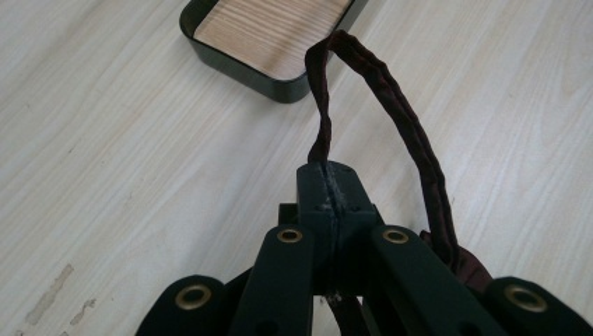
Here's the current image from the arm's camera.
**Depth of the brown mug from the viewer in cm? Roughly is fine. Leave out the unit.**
Not in frame.

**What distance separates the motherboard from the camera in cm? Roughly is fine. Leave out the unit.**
No motherboard in this image.

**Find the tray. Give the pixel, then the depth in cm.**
(231, 63), 20 cm

